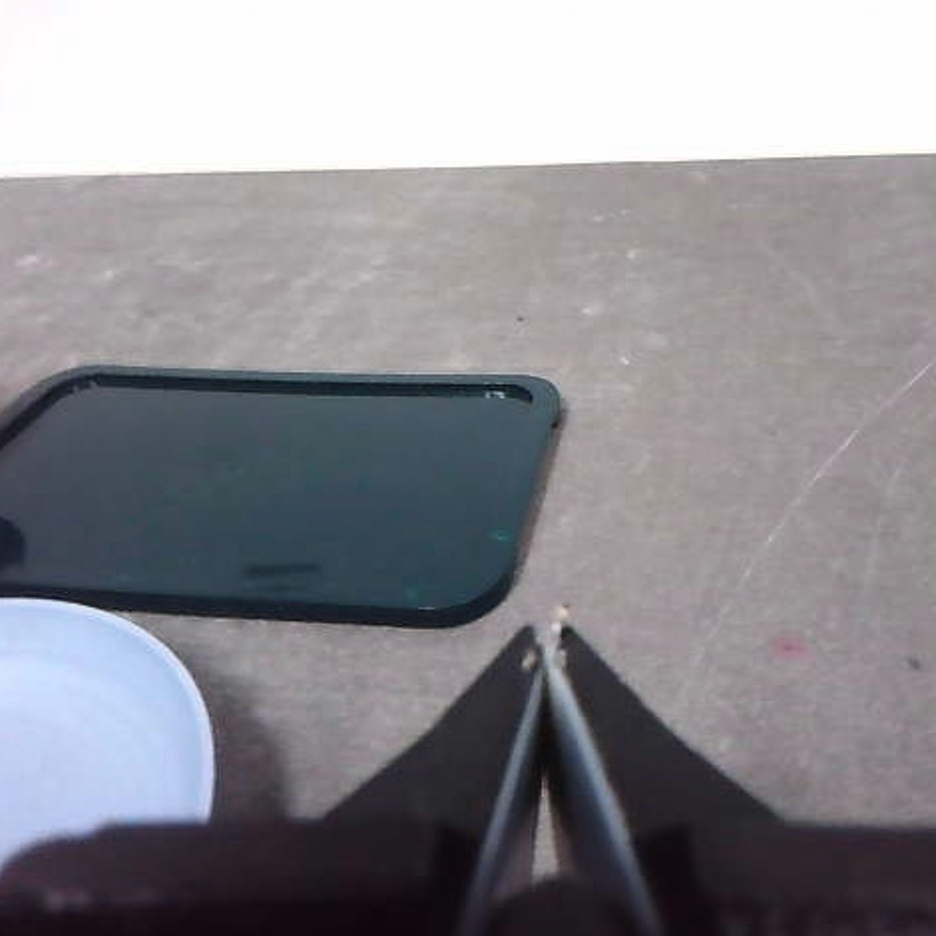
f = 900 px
The depth at the dark tray @ <251, 490> is 36.7 centimetres.
The sideways correction needed to align the end effector with the dark tray @ <251, 490> is 12.0 centimetres left.
